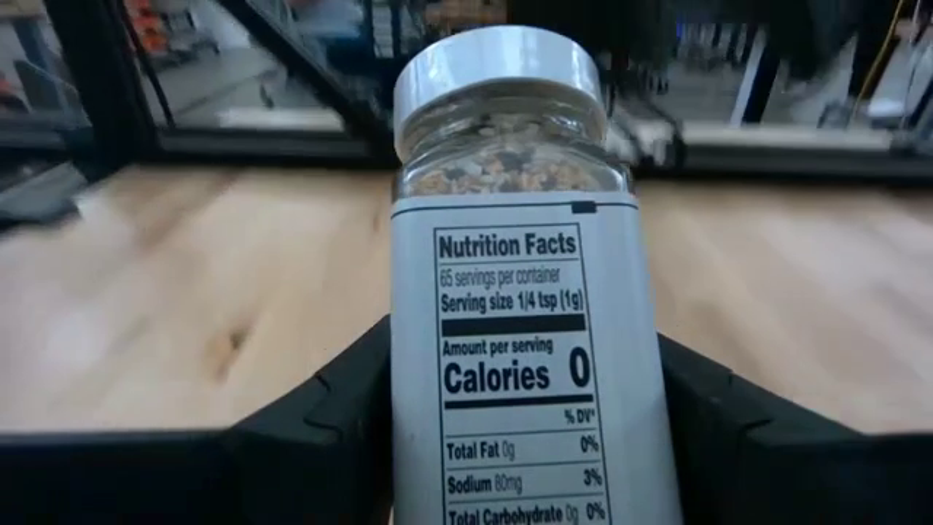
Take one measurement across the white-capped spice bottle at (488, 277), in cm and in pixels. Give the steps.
Actual span ≈ 4.1 cm
Edge pixels: (393, 280), (646, 273)
Span in pixels = √((646 − 393)² + (280 − 273)²) = 253 px
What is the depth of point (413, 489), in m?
0.068
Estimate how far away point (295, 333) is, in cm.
22.1
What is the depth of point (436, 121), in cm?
8.5
